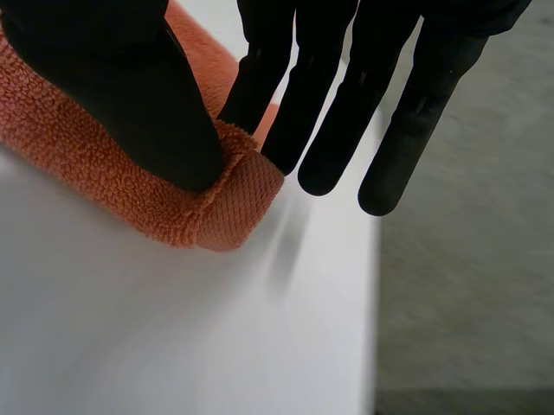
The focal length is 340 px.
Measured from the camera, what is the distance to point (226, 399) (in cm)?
12.9

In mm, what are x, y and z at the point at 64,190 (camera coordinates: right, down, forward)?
(-76, -5, 123)

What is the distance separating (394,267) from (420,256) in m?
0.067

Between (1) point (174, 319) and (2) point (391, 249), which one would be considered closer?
(1) point (174, 319)

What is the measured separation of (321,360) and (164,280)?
9.0 cm

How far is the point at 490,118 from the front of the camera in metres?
0.569

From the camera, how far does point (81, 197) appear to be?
126 mm

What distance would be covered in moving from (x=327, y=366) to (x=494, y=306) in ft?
2.607

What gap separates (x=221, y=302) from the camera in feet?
0.479

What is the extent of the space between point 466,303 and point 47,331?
89.0 centimetres

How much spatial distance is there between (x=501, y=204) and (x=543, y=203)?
6.6cm

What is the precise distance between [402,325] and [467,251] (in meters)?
0.290

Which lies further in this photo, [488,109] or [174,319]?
[488,109]

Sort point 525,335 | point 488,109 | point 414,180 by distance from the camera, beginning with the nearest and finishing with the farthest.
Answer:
1. point 488,109
2. point 414,180
3. point 525,335

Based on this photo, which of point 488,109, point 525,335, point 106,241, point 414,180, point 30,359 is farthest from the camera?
point 525,335

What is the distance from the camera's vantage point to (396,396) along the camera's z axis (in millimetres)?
1093

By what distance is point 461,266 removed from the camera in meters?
0.746

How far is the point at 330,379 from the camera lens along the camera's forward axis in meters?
0.167

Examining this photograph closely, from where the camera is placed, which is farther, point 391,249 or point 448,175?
point 391,249

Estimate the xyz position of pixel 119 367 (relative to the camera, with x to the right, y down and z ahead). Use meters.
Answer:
(-0.051, 0.054, 0.112)

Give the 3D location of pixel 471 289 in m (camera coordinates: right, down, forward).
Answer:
(0.450, 0.193, 0.771)

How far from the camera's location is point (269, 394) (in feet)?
0.467

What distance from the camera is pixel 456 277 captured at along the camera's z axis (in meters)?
0.764
